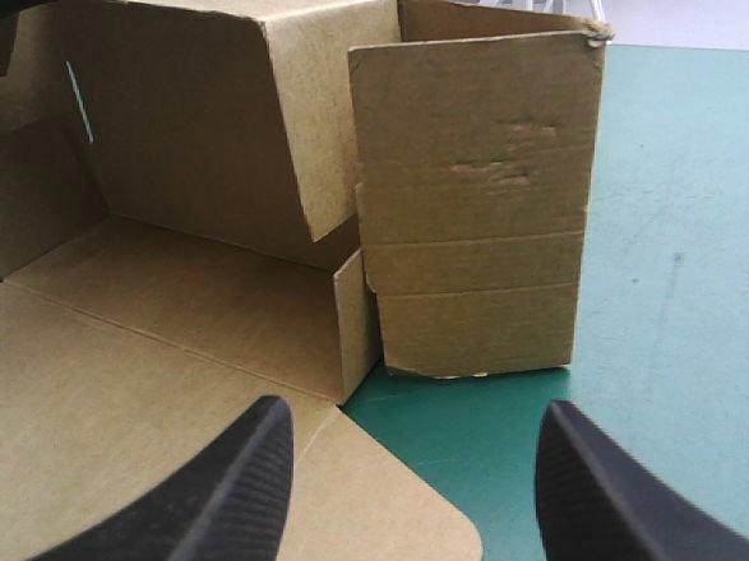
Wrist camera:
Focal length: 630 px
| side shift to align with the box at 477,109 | 1.1 in to the right |
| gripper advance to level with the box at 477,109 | 6.4 in |
